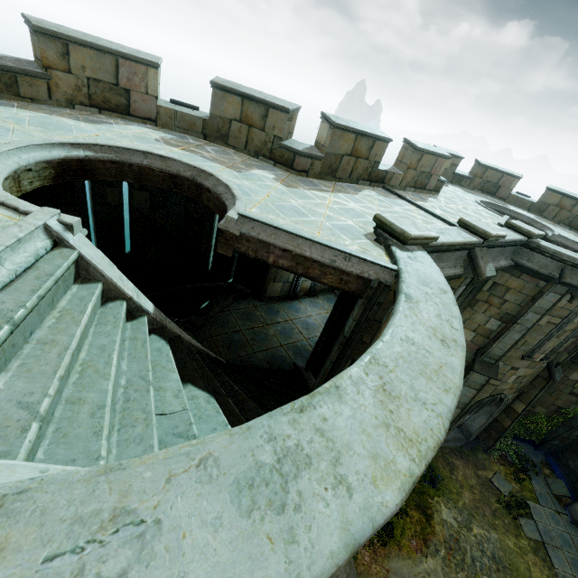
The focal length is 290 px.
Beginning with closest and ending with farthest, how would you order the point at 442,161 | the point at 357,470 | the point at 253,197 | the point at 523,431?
the point at 357,470, the point at 253,197, the point at 442,161, the point at 523,431

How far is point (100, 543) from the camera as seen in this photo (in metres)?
1.21

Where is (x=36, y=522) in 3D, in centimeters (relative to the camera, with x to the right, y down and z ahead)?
(-105, 97, 120)

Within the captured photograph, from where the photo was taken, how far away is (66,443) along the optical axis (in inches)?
85.0

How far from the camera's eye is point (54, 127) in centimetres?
554

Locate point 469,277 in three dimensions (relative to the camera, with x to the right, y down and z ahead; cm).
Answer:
(477, -30, 765)

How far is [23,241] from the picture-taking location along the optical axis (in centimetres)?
271

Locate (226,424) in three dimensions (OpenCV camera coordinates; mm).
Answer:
(-757, 1628, 3484)

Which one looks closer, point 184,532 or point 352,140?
point 184,532

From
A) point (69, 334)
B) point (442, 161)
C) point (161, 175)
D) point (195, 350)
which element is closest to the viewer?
point (69, 334)

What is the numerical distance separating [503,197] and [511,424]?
12.2 m

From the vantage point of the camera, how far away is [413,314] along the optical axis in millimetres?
3406

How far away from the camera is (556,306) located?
1015cm

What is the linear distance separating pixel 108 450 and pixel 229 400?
1.75m

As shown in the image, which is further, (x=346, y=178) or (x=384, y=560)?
(x=384, y=560)

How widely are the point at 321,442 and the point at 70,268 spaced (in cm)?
299

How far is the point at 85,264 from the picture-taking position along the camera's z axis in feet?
10.4

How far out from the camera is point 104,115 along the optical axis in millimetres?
7320

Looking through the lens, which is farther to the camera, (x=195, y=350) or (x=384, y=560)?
(x=384, y=560)

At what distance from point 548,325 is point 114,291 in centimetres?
1372

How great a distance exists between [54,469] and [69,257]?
2.00m

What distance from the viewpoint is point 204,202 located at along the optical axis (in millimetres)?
6086

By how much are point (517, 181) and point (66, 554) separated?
70.0 ft
